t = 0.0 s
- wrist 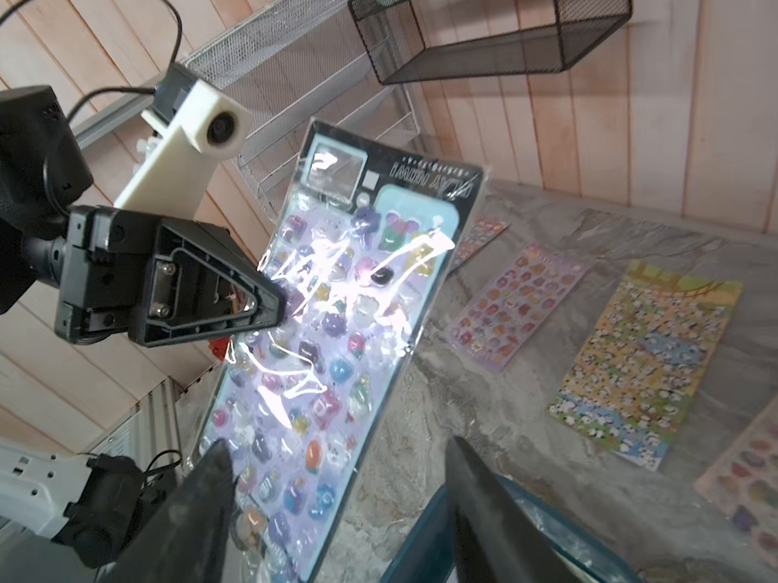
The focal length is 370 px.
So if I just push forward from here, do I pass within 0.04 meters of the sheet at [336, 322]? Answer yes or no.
Yes
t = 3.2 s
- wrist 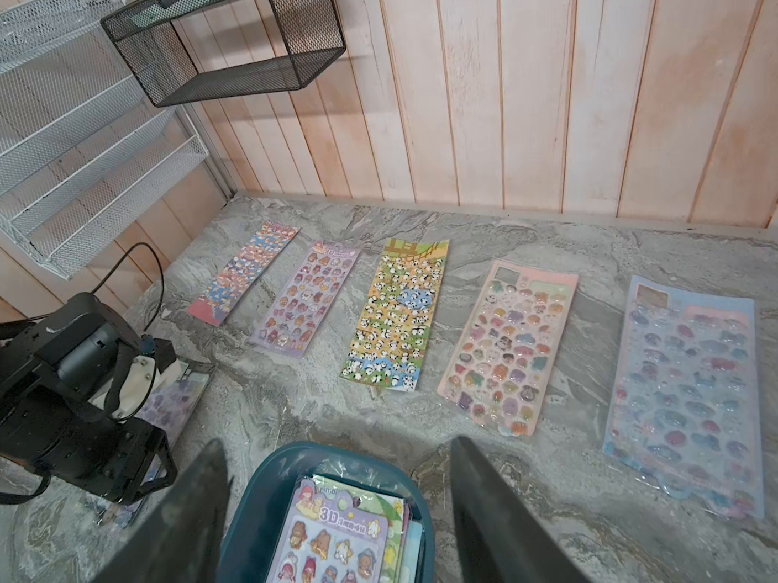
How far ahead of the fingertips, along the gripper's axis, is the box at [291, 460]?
0.167 meters
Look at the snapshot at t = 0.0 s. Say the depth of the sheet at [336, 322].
0.175 meters
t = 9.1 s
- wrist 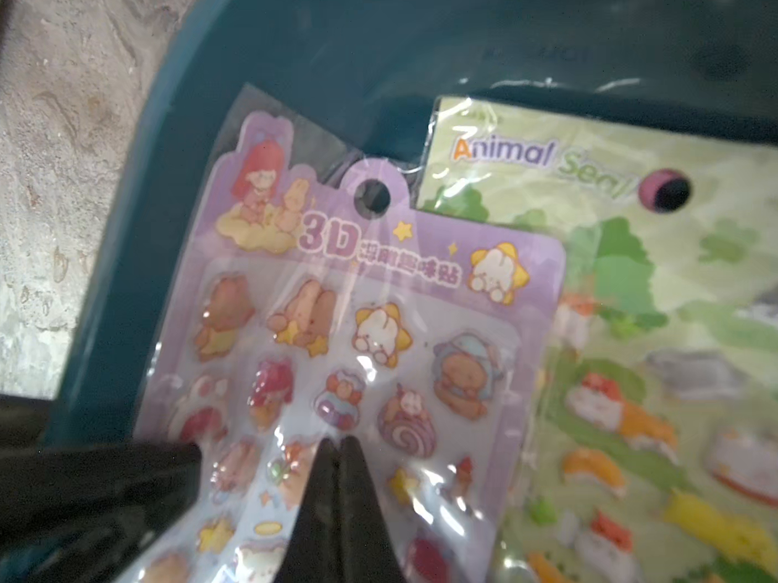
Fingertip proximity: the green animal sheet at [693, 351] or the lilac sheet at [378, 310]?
The lilac sheet
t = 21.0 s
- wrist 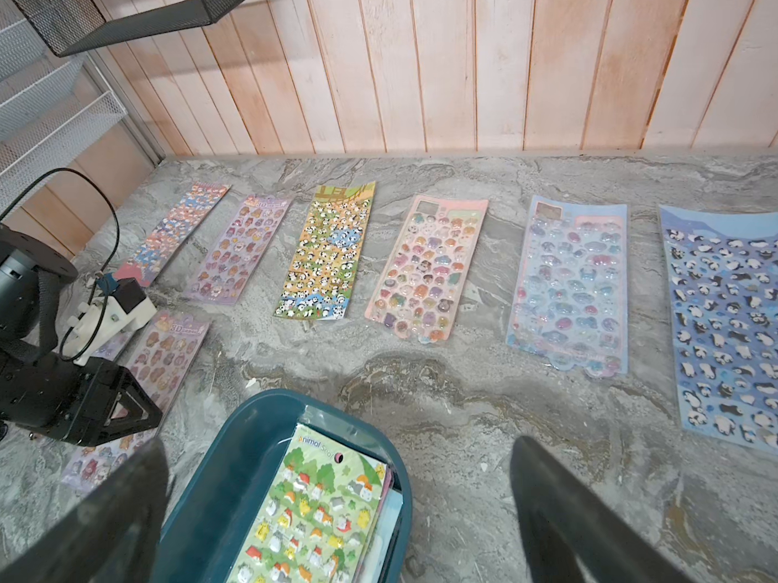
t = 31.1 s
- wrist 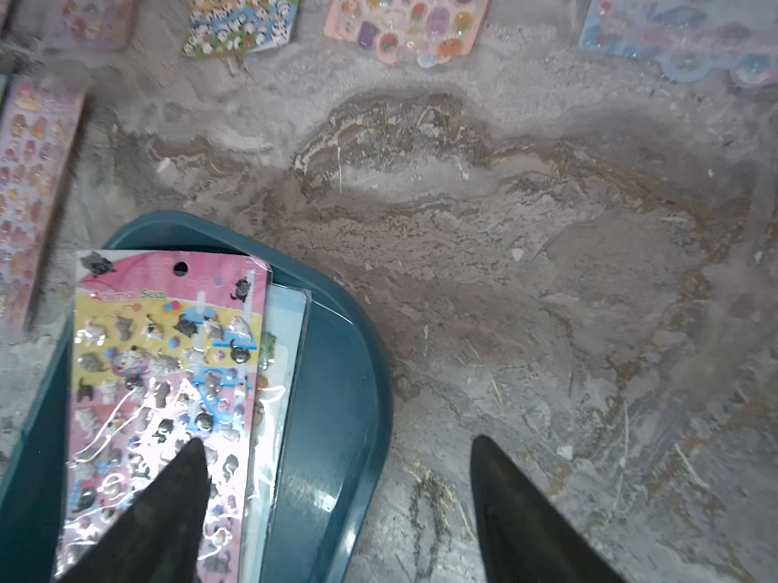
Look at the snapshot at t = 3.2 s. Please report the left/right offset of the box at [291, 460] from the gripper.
Left 0.049 meters
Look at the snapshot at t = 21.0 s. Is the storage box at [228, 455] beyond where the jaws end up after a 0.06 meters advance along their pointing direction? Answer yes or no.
Yes
